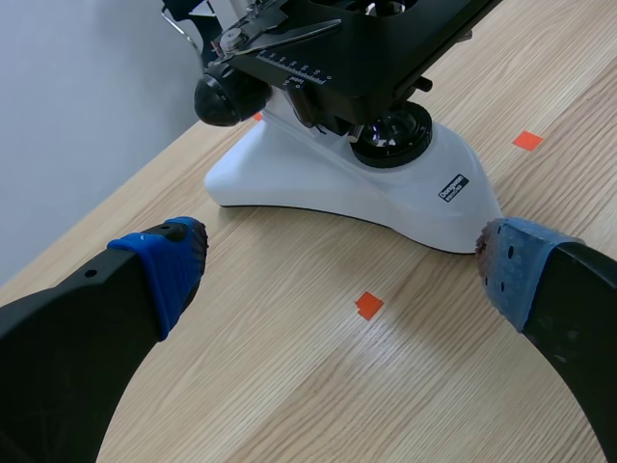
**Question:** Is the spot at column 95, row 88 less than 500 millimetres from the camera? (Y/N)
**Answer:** N

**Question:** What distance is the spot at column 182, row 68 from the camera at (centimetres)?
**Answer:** 146.5 centimetres

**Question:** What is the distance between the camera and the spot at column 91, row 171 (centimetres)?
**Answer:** 120.7 centimetres

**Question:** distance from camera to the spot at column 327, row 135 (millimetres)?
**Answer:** 316 millimetres

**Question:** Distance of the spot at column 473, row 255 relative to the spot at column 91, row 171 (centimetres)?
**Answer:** 125.2 centimetres

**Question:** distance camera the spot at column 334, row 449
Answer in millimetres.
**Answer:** 266 millimetres

